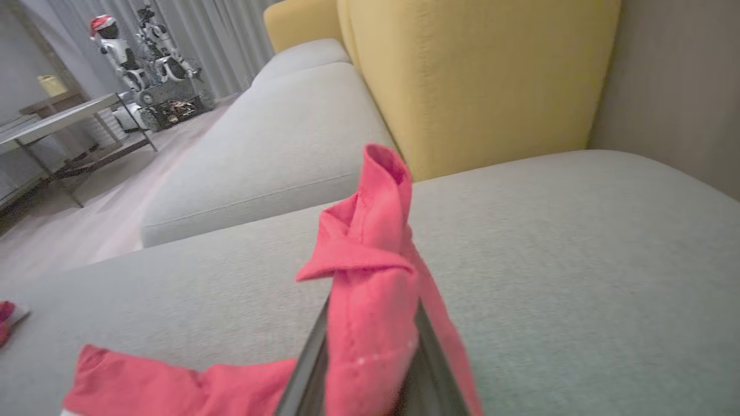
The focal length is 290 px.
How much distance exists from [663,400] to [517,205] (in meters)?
0.195

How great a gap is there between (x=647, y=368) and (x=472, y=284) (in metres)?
0.117

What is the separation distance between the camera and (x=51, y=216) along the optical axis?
1.676 meters

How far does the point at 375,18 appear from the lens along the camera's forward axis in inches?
22.01

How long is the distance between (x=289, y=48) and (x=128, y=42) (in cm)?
199.2

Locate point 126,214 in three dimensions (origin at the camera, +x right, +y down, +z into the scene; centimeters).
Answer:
(-124.6, -8.6, 142.5)

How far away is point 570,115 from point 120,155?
2698 millimetres

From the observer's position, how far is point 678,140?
363 mm

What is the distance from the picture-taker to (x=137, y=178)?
5.909 feet

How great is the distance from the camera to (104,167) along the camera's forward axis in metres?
2.199

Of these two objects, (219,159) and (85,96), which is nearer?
(219,159)

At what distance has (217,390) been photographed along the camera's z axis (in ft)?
0.575

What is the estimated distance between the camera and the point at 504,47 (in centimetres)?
36.9

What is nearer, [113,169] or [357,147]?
[357,147]

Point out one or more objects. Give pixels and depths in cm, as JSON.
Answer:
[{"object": "low table", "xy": [63, 115], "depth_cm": 158.5}]

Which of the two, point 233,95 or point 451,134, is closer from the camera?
point 451,134

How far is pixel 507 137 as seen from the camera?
45.4 centimetres

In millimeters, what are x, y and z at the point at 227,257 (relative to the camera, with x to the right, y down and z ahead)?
(-169, 31, 336)
